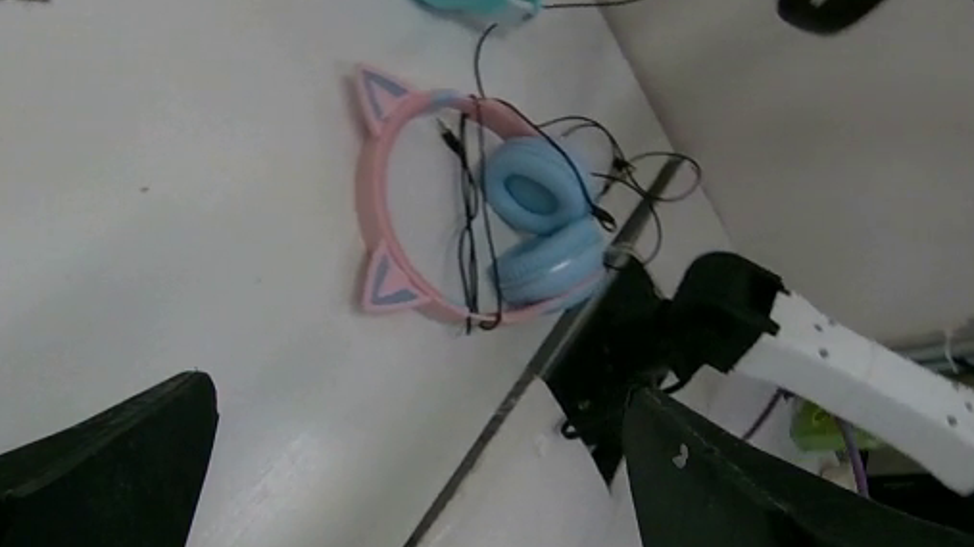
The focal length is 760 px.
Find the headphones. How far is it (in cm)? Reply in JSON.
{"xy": [536, 189], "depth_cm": 58.2}
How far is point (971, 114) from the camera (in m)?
0.689
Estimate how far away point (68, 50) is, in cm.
40.0
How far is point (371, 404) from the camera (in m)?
0.490
